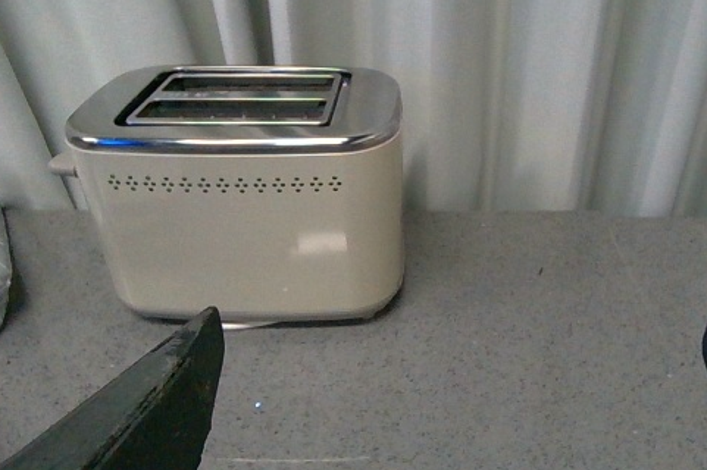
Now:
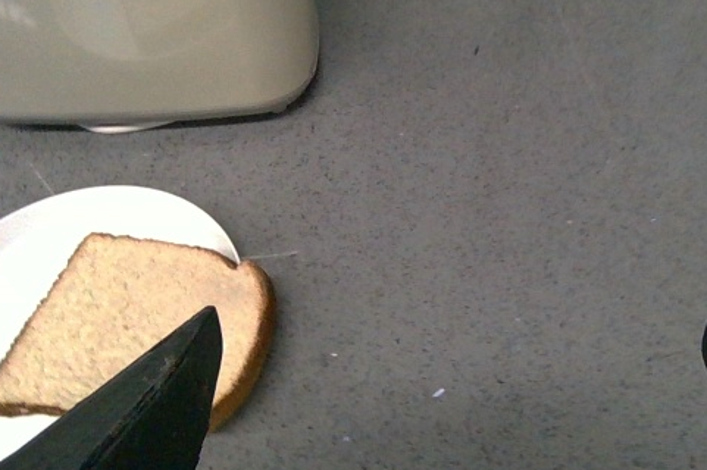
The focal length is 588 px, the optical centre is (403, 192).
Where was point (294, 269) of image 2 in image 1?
[377, 462]
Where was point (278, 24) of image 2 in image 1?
[376, 244]
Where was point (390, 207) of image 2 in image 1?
[465, 409]
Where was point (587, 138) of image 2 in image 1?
[646, 353]
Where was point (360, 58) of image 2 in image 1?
[438, 274]
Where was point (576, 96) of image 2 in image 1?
[634, 314]
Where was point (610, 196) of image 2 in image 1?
[673, 408]
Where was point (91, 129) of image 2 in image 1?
hidden
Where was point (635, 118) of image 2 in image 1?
[692, 336]
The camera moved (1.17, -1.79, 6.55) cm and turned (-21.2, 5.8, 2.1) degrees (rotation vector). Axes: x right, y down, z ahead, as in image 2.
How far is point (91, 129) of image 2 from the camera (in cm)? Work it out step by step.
In image 1: hidden, so can't triangulate
Estimated depth: about 42.0 cm
